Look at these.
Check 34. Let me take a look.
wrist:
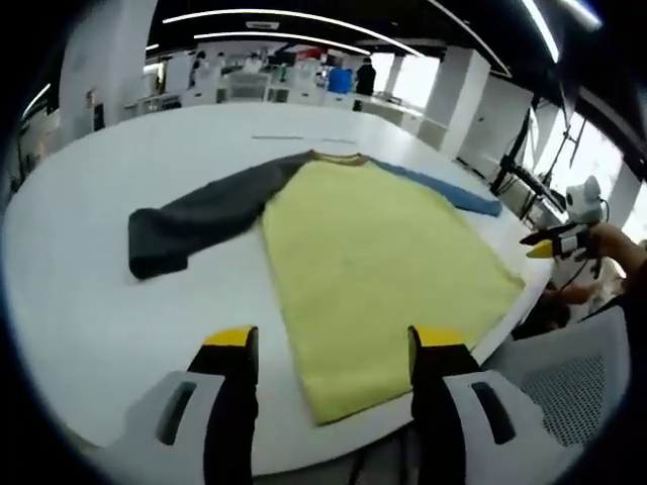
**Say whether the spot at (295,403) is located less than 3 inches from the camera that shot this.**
no

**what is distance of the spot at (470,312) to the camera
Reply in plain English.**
It's about 8 inches away.

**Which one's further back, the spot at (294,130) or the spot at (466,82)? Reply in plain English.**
the spot at (466,82)

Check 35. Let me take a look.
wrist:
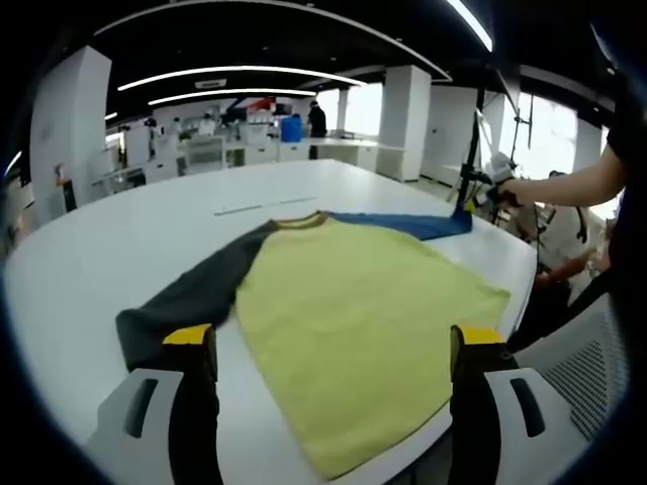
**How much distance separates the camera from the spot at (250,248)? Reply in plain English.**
I'd estimate 14 inches.

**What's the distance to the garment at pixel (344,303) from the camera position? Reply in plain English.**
The garment at pixel (344,303) sits about 10 inches away.

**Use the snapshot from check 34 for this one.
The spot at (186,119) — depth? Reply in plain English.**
I'd estimate 22 inches.

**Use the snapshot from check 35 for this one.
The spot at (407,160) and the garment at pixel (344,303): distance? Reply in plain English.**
They're about 175 inches apart.

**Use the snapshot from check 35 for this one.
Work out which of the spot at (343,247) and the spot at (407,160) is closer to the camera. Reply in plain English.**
The spot at (343,247) is closer to the camera.

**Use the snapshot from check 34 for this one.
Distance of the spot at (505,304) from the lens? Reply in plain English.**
Maybe 9 inches.

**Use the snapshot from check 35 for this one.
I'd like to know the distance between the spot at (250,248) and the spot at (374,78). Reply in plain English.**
Best guess: 233 inches.

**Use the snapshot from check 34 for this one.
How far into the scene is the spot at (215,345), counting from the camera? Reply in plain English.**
That's 3 inches.

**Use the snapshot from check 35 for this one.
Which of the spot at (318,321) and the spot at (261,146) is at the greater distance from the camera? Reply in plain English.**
the spot at (261,146)

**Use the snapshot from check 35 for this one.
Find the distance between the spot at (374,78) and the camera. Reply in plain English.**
Roughly 172 inches.

